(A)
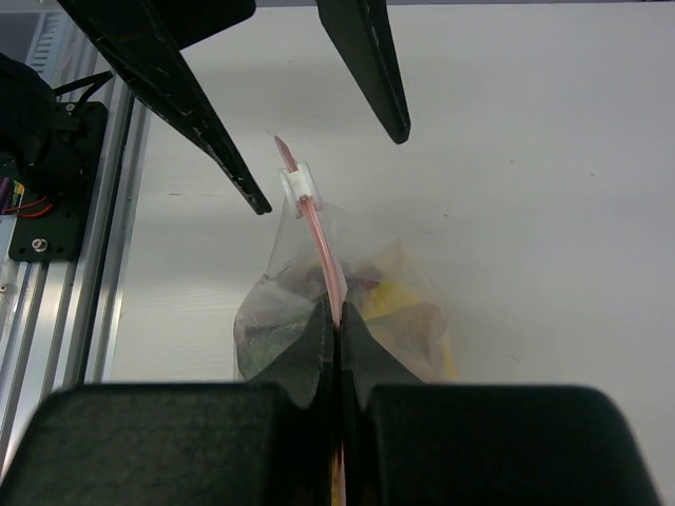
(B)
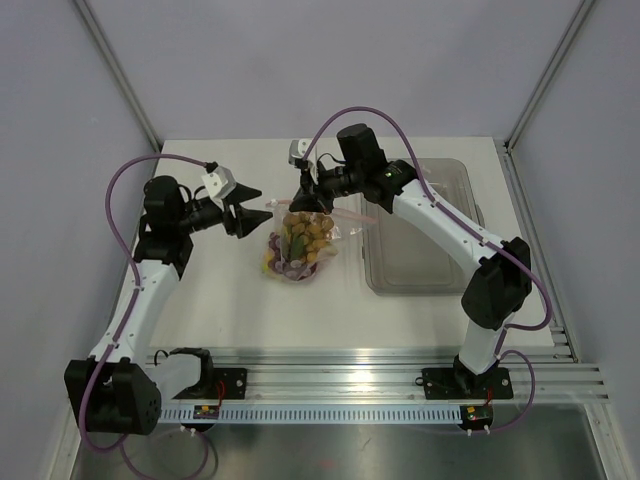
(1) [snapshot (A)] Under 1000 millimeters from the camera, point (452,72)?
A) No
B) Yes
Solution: B
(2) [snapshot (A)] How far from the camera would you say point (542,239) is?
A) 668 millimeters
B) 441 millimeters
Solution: B
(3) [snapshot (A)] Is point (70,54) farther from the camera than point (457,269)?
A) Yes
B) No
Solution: A
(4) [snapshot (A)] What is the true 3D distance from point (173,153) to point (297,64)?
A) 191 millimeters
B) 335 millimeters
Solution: A
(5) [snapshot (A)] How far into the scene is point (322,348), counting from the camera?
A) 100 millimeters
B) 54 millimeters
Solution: A
